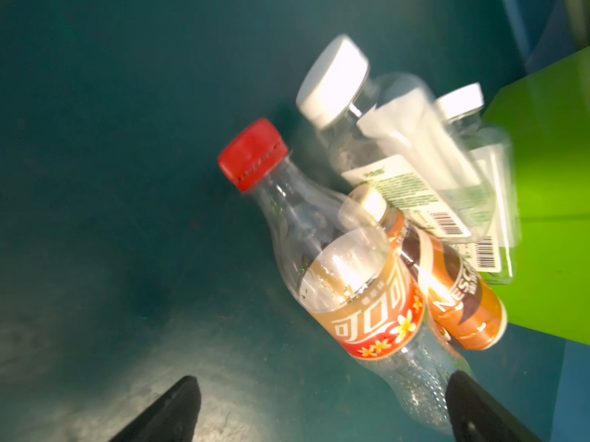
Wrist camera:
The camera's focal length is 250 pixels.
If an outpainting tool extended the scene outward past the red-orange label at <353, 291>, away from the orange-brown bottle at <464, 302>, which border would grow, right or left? left
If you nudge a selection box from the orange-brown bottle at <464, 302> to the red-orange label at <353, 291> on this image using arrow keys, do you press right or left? left
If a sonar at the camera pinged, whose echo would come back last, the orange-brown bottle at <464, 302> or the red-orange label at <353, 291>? the orange-brown bottle
